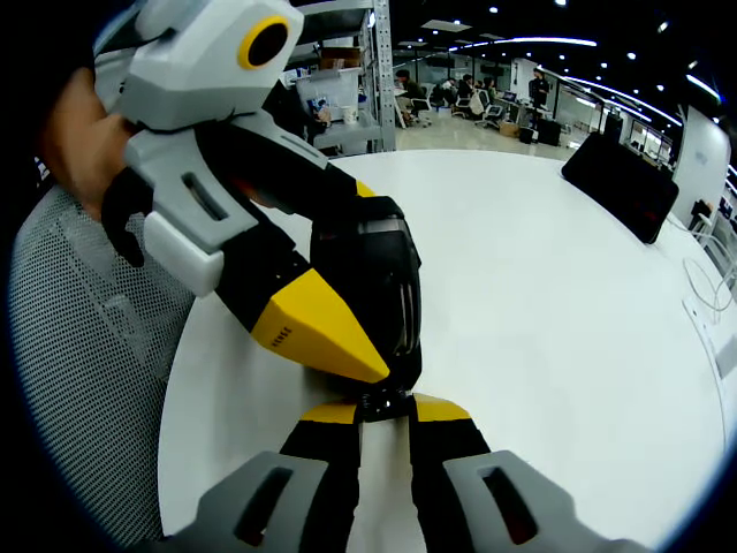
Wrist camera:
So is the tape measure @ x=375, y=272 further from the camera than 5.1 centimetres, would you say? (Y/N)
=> Y.
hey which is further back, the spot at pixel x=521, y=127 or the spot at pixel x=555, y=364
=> Of the spot at pixel x=521, y=127 and the spot at pixel x=555, y=364, the more remote from the camera is the spot at pixel x=521, y=127.
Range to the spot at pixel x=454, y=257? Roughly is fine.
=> The spot at pixel x=454, y=257 has a depth from the camera of 20 centimetres.
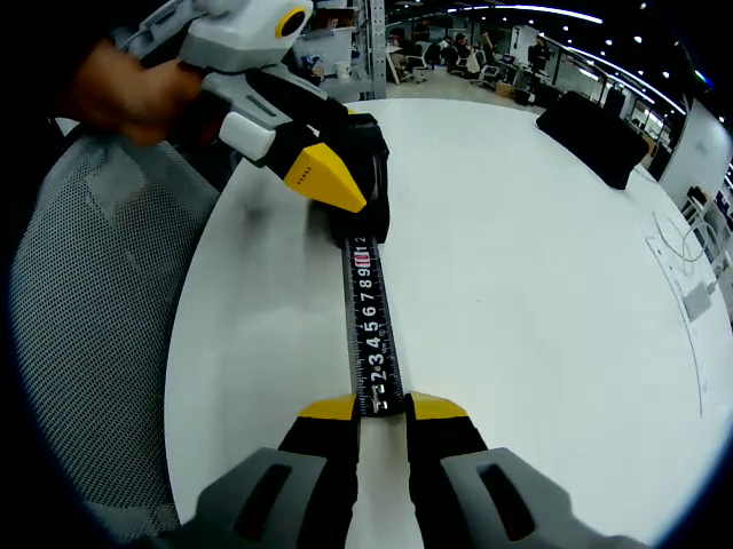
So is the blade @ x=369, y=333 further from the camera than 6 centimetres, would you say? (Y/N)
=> Y.
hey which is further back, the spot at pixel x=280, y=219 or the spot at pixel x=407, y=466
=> Of the spot at pixel x=280, y=219 and the spot at pixel x=407, y=466, the more remote from the camera is the spot at pixel x=280, y=219.
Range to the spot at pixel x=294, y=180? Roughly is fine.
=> The spot at pixel x=294, y=180 has a depth from the camera of 12 centimetres.
